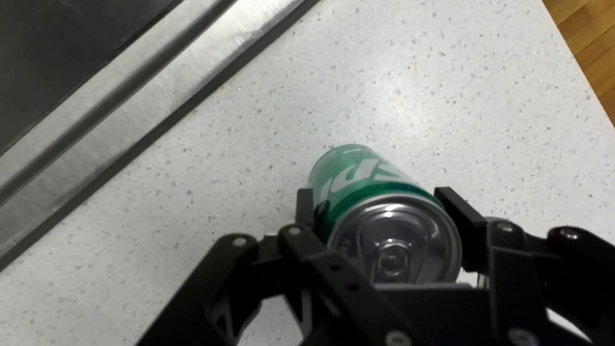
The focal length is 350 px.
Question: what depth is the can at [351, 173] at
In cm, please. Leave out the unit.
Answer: 16.2

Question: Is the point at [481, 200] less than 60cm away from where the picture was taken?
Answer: yes

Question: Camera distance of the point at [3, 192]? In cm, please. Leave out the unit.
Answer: 21.2

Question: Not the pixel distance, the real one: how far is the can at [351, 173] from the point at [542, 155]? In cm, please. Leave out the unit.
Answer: 19.4

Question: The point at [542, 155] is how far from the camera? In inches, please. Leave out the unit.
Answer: 10.7

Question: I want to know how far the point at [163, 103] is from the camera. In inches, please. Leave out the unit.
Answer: 8.3

